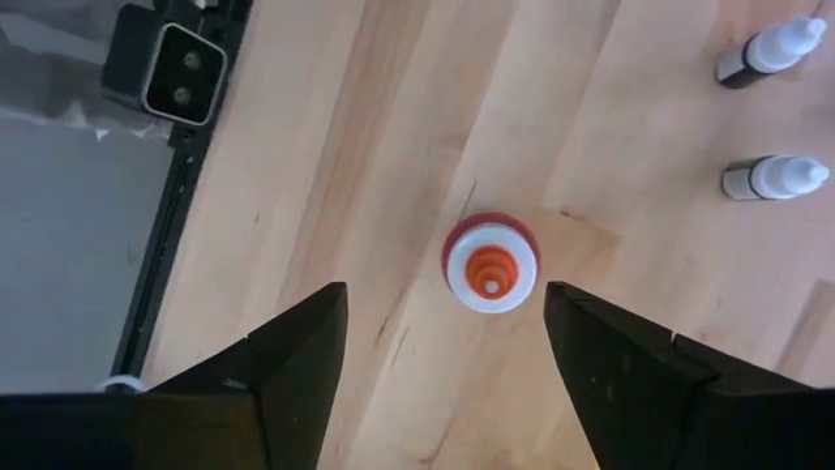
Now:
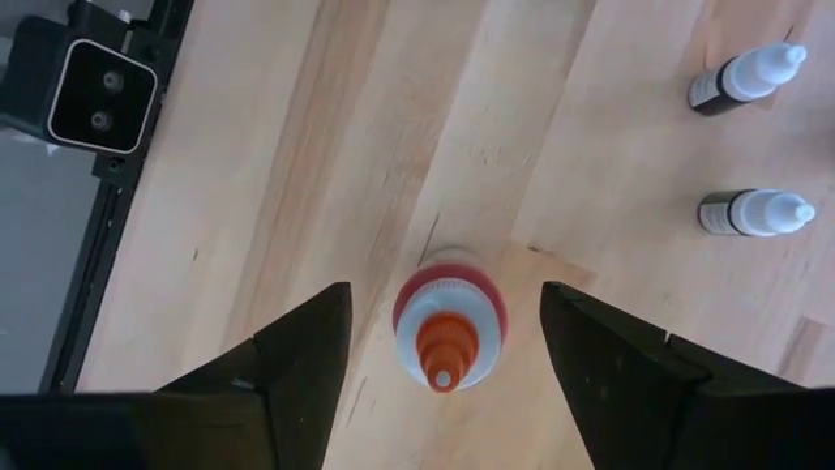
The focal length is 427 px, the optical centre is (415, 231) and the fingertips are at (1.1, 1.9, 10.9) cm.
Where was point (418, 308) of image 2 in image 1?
[464, 247]
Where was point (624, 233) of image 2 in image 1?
[650, 199]
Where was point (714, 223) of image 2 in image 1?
[736, 189]
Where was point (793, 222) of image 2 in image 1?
[809, 183]
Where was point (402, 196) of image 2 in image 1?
[443, 164]
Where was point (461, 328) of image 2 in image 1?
[504, 256]
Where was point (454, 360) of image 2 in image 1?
[501, 275]
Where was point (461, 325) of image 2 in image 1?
[504, 255]
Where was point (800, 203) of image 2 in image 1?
[813, 164]
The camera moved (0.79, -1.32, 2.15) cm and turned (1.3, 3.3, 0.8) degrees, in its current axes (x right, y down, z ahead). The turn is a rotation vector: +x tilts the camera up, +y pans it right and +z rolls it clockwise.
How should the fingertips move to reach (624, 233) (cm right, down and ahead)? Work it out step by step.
Same point in image 1: (650, 199)
Lens distortion: small
Corrected for the turn = (650, 199) rotated by (-1.3, -3.3, -0.8) degrees = (618, 207)
Disparity in y = 207 - 233 = -26 px
Pixels from centre = 207 - 231 = -24 px
Depth = (focal length * move down - pixels from centre * move ahead) / disparity = (427 * (-1.32) - (-24) * 2.15) / (-26) = (-563.64 - (-51.6)) / (-26) = -512.04 / (-26) = 19.7 cm
Right of the camera = (x - centre x) * depth / focal length = (624 - 415) * 19.7 / 427 = 9.6 cm
Down from the camera = (y - centre y) * depth / focal length = (233 - 231) * 19.7 / 427 = 0.1 cm
From the fingertips = (right, down, depth) - fingertips = (9.6, 0.1, 19.7) - (1.1, 1.9, 10.9) = (8.5, -1.8, 8.8) cm
Between the fingers? no
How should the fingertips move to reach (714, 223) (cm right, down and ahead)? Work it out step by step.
Same point in image 1: (736, 189)
Lens distortion: small
Corrected for the turn = (736, 189) rotated by (-1.3, -3.3, -0.8) degrees = (698, 196)
Disparity in y = 196 - 223 = -27 px
Pixels from centre = 196 - 231 = -35 px
Depth = (focal length * move down - pixels from centre * move ahead) / disparity = (427 * (-1.32) - (-35) * 2.15) / (-27) = (-563.64 - (-75.25)) / (-27) = -488.39 / (-27) = 18.1 cm
Right of the camera = (x - centre x) * depth / focal length = (714 - 415) * 18.1 / 427 = 12.7 cm
Down from the camera = (y - centre y) * depth / focal length = (223 - 231) * 18.1 / 427 = -0.3 cm
From the fingertips = (right, down, depth) - fingertips = (12.7, -0.3, 18.1) - (1.1, 1.9, 10.9) = (11.6, -2.2, 7.2) cm
Between the fingers? no
